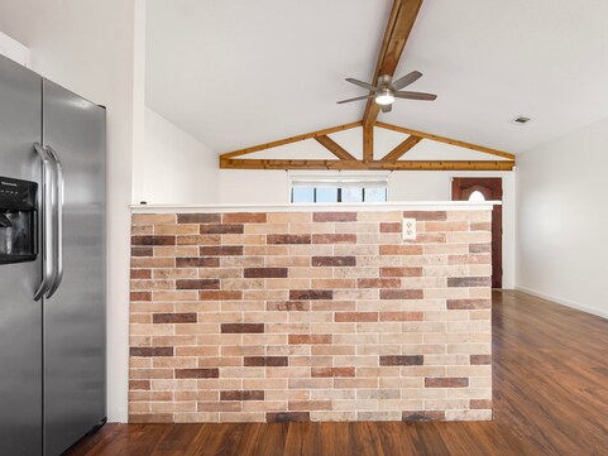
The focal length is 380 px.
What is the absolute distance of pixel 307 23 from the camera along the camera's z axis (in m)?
3.31

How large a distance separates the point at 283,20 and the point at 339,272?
2.41m

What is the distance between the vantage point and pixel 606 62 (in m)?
3.22

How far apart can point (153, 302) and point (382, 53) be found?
3.16 m

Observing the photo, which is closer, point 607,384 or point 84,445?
point 84,445

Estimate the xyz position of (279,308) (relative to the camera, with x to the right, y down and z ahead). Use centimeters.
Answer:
(-12, 42, 197)

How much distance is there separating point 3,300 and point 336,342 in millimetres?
1372

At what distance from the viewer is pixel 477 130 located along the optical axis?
5.82 meters

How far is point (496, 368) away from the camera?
266cm

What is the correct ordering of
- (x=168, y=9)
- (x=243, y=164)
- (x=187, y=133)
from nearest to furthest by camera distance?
(x=168, y=9) < (x=187, y=133) < (x=243, y=164)

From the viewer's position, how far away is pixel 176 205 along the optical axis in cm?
202

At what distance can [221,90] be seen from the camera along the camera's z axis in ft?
14.5

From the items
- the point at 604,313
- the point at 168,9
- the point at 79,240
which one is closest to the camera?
the point at 79,240

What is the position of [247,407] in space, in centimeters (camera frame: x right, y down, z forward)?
(-28, 92, 197)

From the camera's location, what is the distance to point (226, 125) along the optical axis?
5.63m

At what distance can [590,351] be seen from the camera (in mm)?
2967

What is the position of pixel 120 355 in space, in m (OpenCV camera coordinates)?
(-0.93, 0.65, 2.01)

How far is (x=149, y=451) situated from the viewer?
1.75 m

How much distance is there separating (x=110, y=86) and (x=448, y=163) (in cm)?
590

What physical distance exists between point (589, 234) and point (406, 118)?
10.3ft

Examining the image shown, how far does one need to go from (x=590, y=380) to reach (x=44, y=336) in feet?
10.3

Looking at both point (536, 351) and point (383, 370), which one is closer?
point (383, 370)

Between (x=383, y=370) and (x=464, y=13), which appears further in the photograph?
(x=464, y=13)
